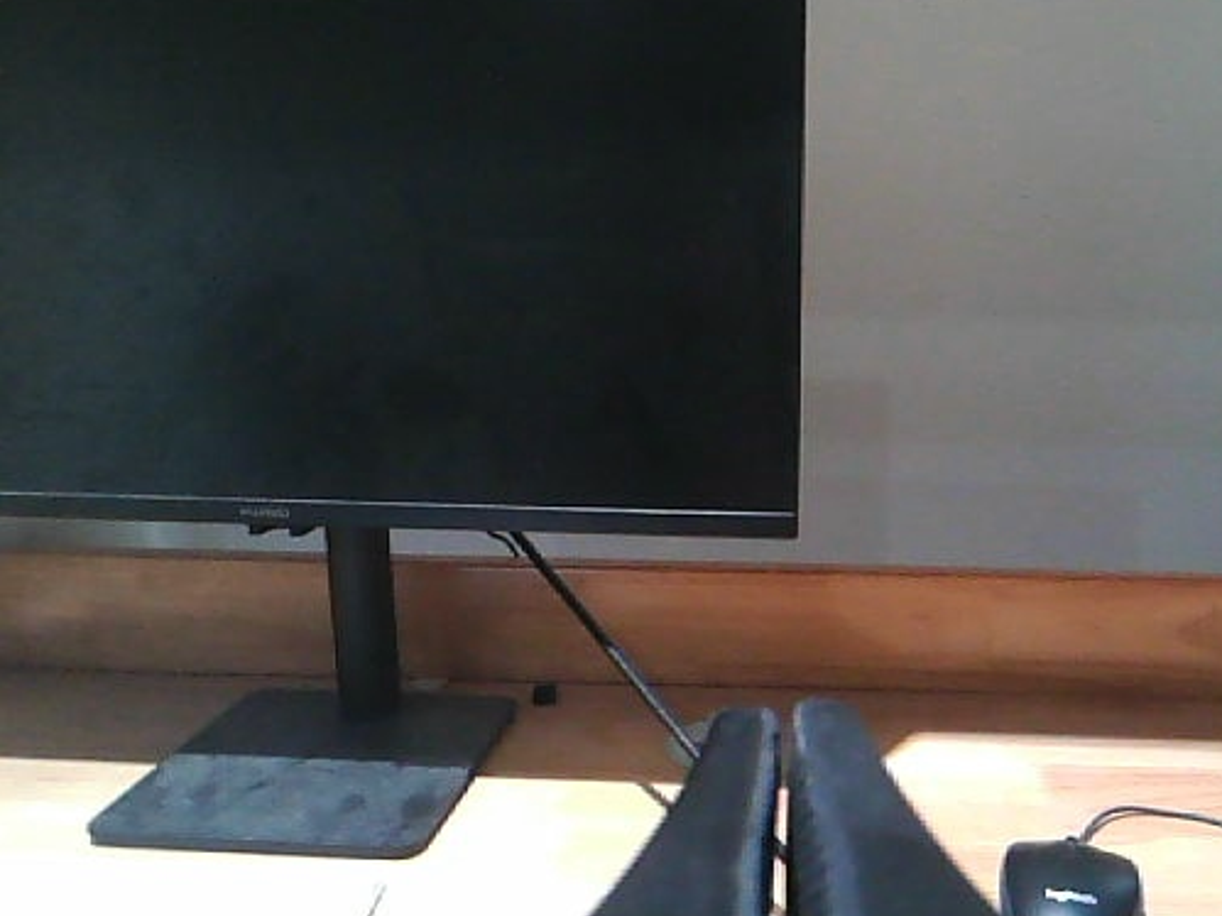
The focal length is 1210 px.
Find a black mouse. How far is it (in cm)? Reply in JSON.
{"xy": [1071, 892], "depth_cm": 52.7}
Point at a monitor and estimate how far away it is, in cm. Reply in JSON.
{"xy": [393, 236], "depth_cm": 58.7}
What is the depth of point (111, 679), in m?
0.809
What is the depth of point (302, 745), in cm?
70.1
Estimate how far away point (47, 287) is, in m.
0.600
